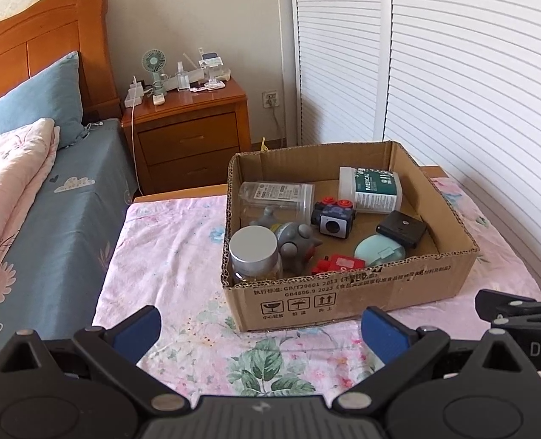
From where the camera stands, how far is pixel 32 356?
0.066 metres

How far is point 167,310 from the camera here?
0.334m

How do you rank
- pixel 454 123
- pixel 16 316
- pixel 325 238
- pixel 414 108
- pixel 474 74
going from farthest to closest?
1. pixel 414 108
2. pixel 454 123
3. pixel 474 74
4. pixel 16 316
5. pixel 325 238

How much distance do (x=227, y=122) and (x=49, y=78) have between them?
29.07 inches

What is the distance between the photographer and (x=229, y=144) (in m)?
1.216

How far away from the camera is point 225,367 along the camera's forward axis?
27.9 cm

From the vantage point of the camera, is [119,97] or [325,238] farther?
[119,97]

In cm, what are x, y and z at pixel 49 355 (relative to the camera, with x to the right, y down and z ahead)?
(-6.0, 3.6, 6.5)

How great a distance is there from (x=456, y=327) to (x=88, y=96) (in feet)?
4.526

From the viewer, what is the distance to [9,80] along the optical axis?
36.13 inches

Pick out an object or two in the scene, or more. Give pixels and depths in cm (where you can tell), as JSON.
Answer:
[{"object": "wooden nightstand", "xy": [188, 127], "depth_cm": 111.7}, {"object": "cardboard box", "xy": [350, 295], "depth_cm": 27.8}, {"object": "mint case", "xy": [380, 250], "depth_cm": 32.8}, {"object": "red toy", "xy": [339, 265]}, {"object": "clear bottle", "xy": [278, 197]}, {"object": "silver-lidded jar", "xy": [254, 248], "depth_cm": 25.6}]

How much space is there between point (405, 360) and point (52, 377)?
0.090 m

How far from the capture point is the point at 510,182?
0.456m

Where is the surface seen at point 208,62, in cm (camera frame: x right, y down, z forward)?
(-24.2, -62.5, 113.1)

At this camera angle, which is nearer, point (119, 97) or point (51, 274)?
point (51, 274)

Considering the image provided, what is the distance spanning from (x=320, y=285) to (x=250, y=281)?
0.197ft

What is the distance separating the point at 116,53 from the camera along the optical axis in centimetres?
115.0

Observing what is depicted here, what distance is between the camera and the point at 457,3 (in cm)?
42.5
